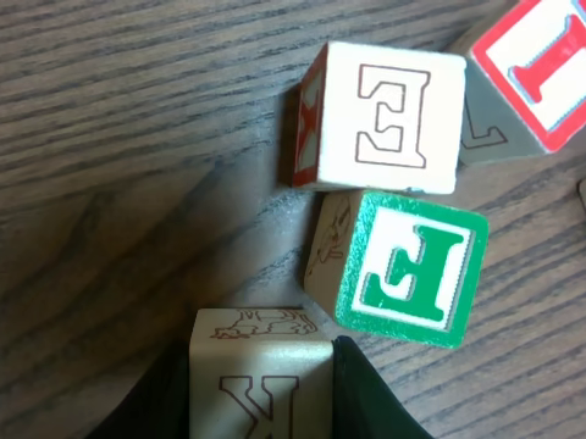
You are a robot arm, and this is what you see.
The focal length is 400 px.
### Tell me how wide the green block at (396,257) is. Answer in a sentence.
The physical width of the green block at (396,257) comes out to 39 mm.

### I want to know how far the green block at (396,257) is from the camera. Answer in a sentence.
The image puts the green block at (396,257) at a depth of 83 mm.

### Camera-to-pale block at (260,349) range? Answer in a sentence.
In this image, the depth of the pale block at (260,349) is roughly 82 mm.

